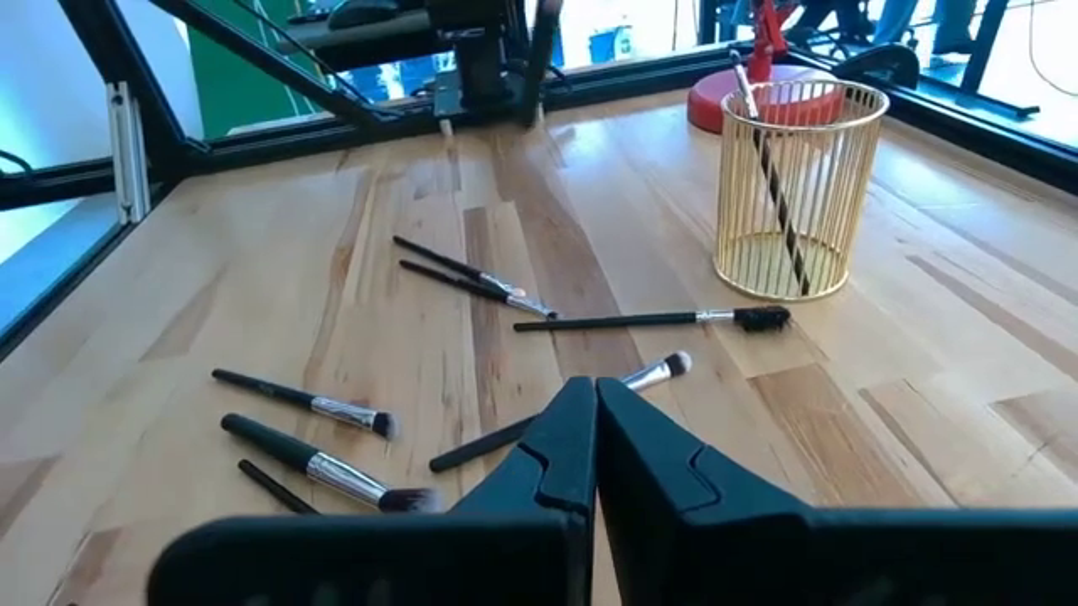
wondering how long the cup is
12.7 cm

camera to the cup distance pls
27.7 cm

